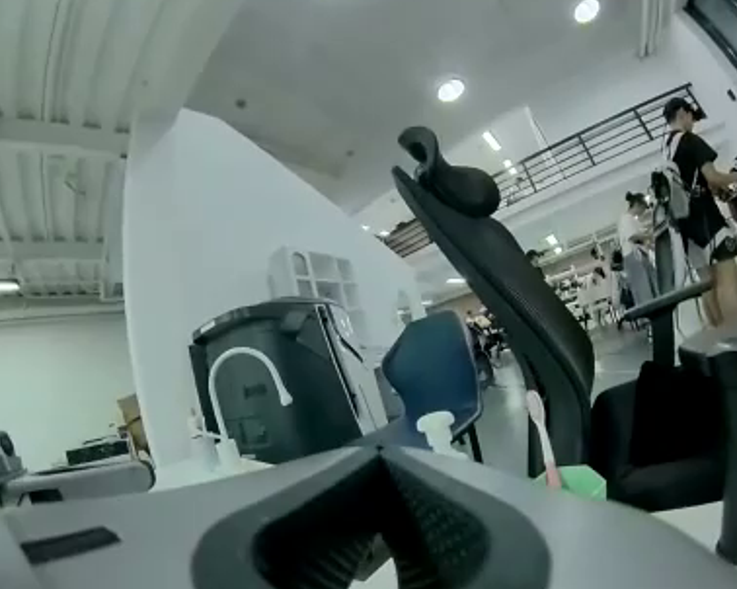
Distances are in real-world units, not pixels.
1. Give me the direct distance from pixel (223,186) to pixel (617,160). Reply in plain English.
Between pixel (223,186) and pixel (617,160), the distance is 6.15 m.
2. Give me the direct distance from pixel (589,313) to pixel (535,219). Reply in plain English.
Between pixel (589,313) and pixel (535,219), the distance is 2.16 m.
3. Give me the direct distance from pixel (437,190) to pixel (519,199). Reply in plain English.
Between pixel (437,190) and pixel (519,199), the distance is 5.77 m.
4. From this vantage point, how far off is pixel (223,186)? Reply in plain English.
The picture puts pixel (223,186) at a depth of 2.62 m.
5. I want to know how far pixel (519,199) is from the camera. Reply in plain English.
Measured from the camera, pixel (519,199) is 5.24 m away.
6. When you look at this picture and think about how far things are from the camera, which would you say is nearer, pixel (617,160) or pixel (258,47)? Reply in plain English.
In the comparison between pixel (617,160) and pixel (258,47), the closer to the camera is pixel (258,47).
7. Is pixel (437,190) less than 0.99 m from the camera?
Yes.
